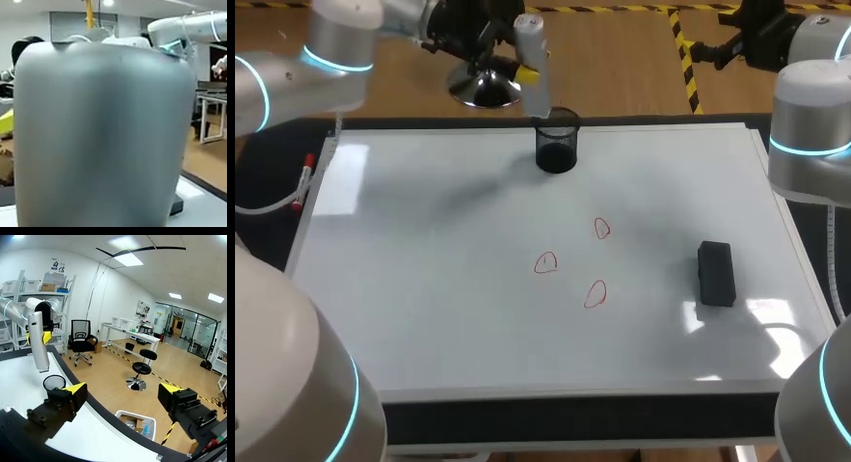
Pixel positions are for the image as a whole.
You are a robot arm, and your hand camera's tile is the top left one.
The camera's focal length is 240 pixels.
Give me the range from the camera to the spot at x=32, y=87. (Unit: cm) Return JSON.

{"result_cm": 6.0}

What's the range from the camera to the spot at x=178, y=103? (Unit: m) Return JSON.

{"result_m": 0.066}

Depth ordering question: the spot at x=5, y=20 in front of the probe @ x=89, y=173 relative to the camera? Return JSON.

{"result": false}

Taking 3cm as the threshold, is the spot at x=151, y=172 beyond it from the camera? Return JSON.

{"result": true}

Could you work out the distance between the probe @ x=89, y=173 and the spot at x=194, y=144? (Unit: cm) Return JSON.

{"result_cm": 368.7}

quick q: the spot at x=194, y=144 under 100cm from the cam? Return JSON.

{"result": false}

